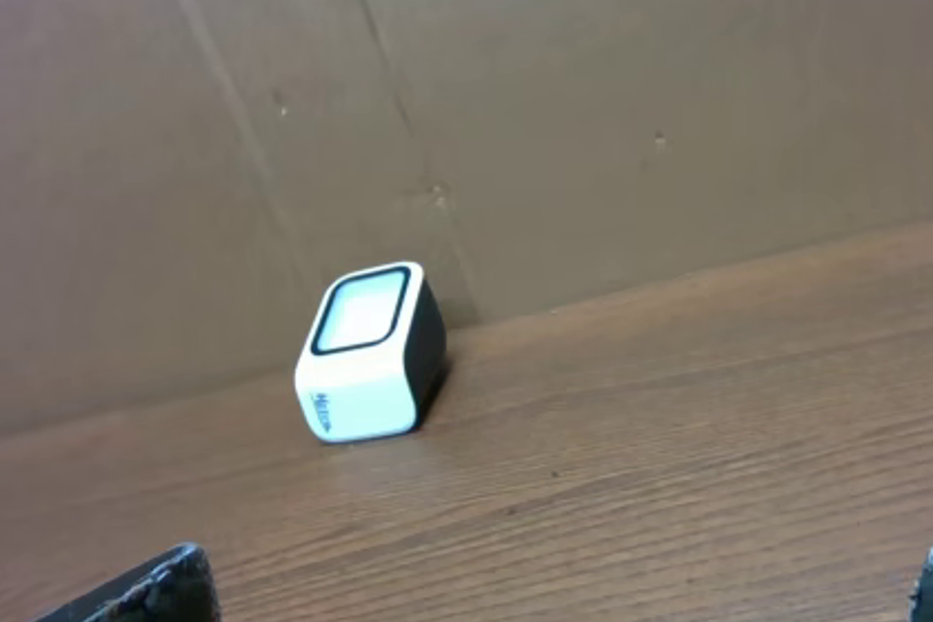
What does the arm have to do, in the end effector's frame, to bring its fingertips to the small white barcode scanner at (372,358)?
13.5cm to the left, 16.5cm down, 37.9cm forward
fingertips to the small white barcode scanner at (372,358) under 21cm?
nope
